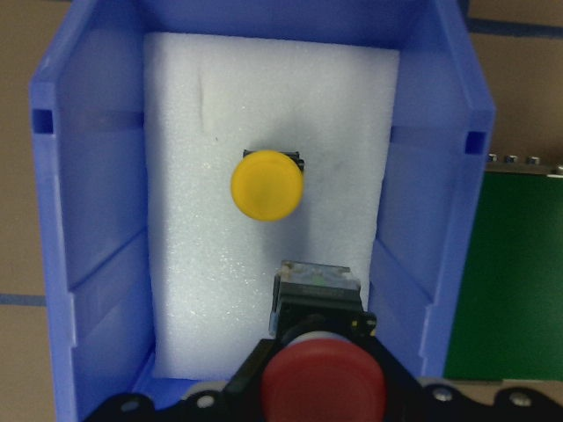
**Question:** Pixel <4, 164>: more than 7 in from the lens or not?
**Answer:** yes

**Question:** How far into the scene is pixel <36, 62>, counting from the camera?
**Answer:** 12.1 in

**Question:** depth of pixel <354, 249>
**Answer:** 12.6 in

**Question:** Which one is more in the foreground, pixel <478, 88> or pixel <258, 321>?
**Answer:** pixel <478, 88>

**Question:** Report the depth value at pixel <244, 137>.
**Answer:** 11.7 in

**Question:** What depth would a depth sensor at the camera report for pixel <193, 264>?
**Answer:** 12.6 in

